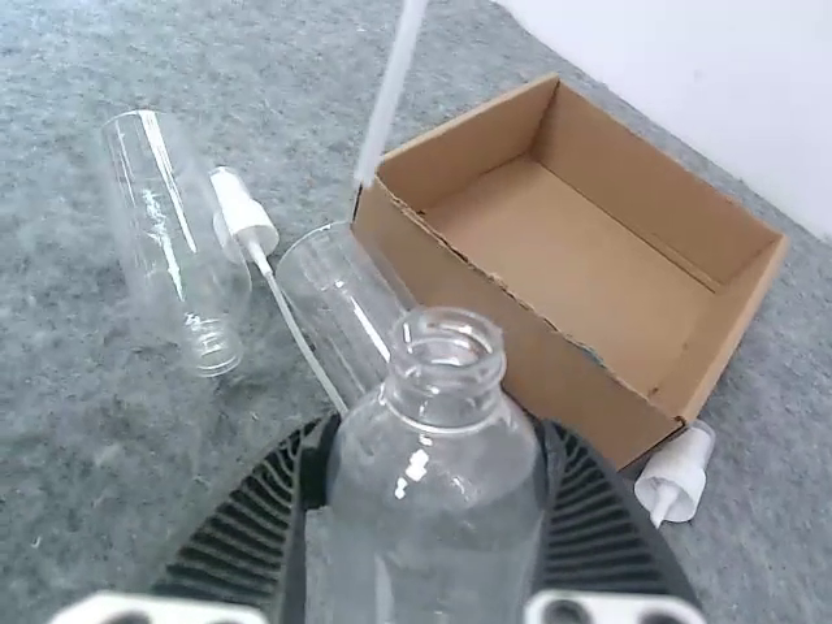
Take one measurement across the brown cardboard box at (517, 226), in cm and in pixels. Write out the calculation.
True size ~ 16.5 cm
Edge pixels: (402, 147), (725, 369)
Apparent size = sqrt((725 - 402)**2 + (369 - 147)**2) = 392 px
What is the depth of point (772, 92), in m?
0.388
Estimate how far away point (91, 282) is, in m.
0.233
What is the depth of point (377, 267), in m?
0.263
